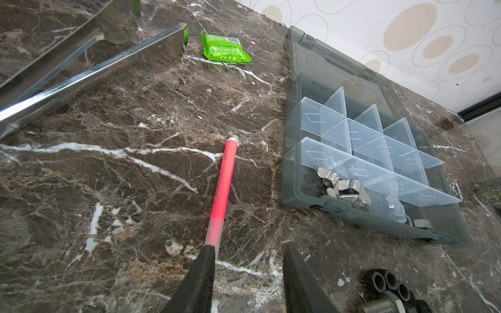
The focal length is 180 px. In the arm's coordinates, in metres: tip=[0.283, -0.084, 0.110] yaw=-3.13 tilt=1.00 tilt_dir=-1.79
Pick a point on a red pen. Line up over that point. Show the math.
Red pen: at (214, 230)
Spot straight below the gripper: (211, 257)
Gap right in the image ≈ -0.001 m
Gap up in the image ≈ 0.023 m
Image right, in the arm's axes = (cos(yaw), sin(yaw)) = (cos(-3.13), sin(-3.13)) = (-1.000, -0.012)
Image up, in the arm's axes = (-sin(yaw), cos(yaw)) = (0.012, -1.000)
Move = gap right * image right + gap up * image up = -0.001 * (-1.000, -0.012) + 0.023 * (0.012, -1.000) = (0.001, -0.023) m
Target = tip + move = (0.283, -0.084) + (0.001, -0.023) = (0.284, -0.107) m
Distance to move = sqrt(0.001^2 + (-0.023)^2) = 0.023 m
Lined up already (within 0.02 m)? 0.023 >= 0.02, so no
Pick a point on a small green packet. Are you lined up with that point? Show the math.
Small green packet: at (223, 49)
Spot straight below the gripper: (211, 257)
Gap right in the image ≈ -0.012 m (measured in the arm's xy plane; from this camera angle, the point appears right of the landing spot)
Gap up in the image ≈ 0.280 m
Image right, in the arm's axes = (cos(yaw), sin(yaw)) = (cos(-3.13), sin(-3.13)) = (-1.000, -0.012)
Image up, in the arm's axes = (-sin(yaw), cos(yaw)) = (0.012, -1.000)
Move = gap right * image right + gap up * image up = -0.012 * (-1.000, -0.012) + 0.280 * (0.012, -1.000) = (0.015, -0.280) m
Target = tip + move = (0.283, -0.084) + (0.015, -0.280) = (0.298, -0.364) m
Distance to move = sqrt(0.015^2 + (-0.280)^2) = 0.280 m
Lined up (within 0.02 m)? 0.280 >= 0.02, so no
